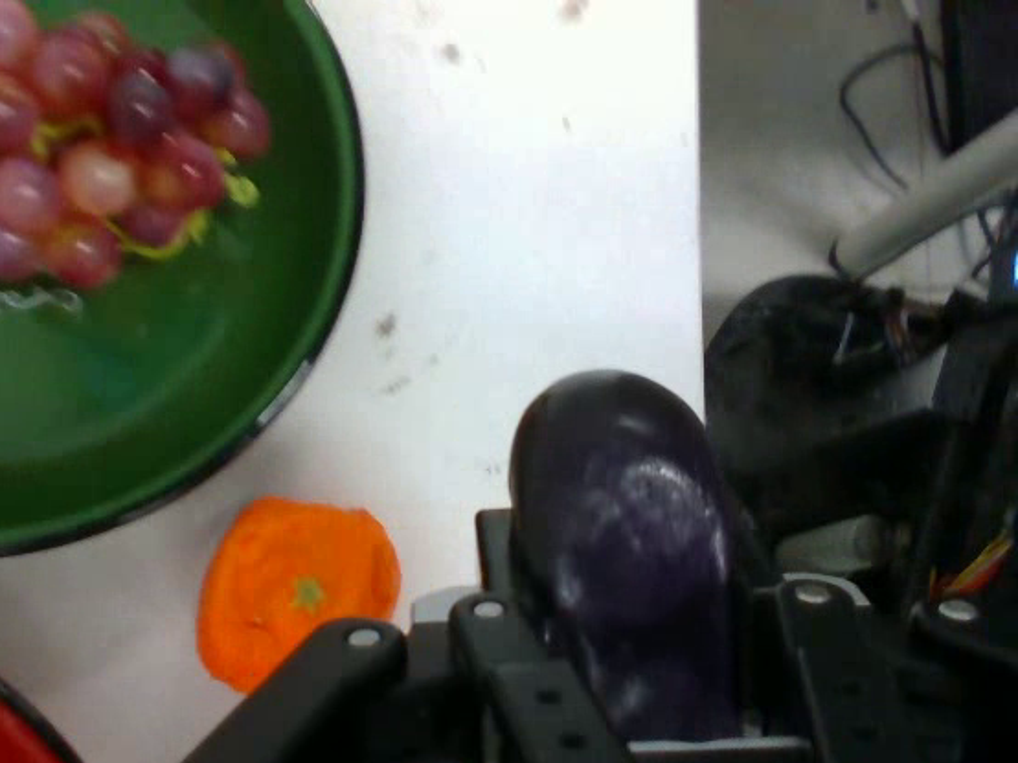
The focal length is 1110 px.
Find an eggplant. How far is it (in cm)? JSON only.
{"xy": [620, 501], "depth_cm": 16.2}
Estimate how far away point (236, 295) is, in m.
0.343
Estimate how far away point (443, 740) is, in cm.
14.9
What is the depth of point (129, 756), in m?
0.328
